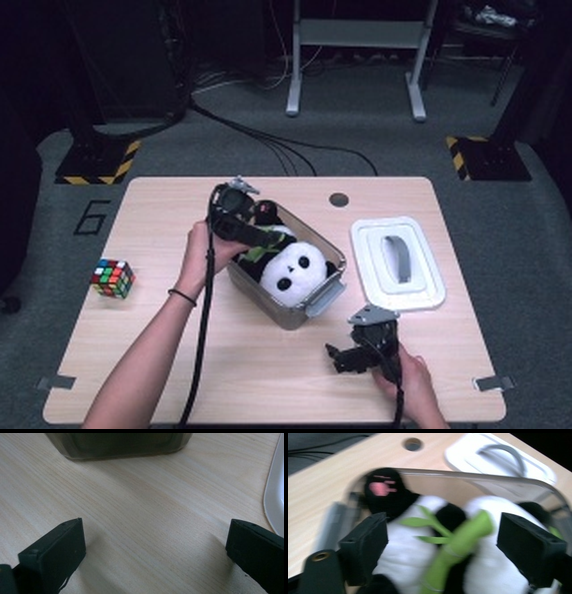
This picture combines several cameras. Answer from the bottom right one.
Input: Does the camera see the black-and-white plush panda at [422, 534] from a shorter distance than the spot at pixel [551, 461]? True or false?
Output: True
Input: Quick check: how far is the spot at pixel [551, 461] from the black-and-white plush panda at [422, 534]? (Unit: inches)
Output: About 17.2 in
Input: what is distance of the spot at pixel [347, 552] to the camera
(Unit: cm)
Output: About 6.3 cm
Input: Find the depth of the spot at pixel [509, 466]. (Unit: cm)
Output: About 35.5 cm
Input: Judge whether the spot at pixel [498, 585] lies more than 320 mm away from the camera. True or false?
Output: False
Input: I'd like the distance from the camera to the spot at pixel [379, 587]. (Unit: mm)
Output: About 118 mm
